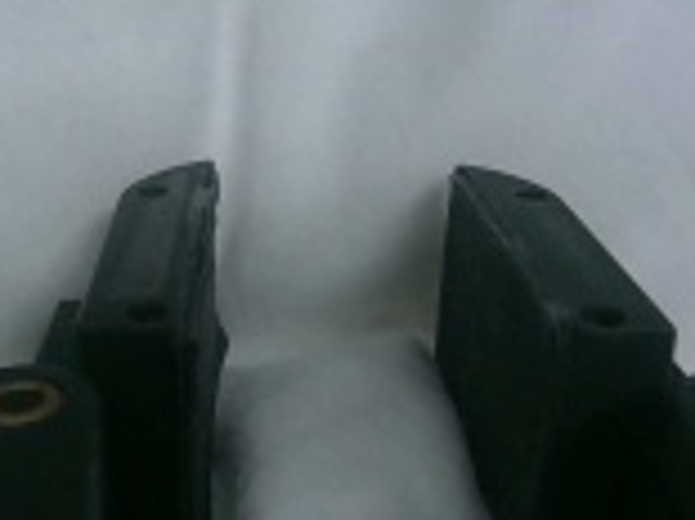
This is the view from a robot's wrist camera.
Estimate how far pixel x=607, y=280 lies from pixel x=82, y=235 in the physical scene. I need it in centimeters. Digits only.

6

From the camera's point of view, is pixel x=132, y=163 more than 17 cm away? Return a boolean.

False

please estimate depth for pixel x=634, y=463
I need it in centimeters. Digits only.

8

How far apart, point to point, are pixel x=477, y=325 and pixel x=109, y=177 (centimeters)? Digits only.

5

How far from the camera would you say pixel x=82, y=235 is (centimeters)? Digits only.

12

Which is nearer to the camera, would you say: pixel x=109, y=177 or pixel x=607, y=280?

pixel x=607, y=280

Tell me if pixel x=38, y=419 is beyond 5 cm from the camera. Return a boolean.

True

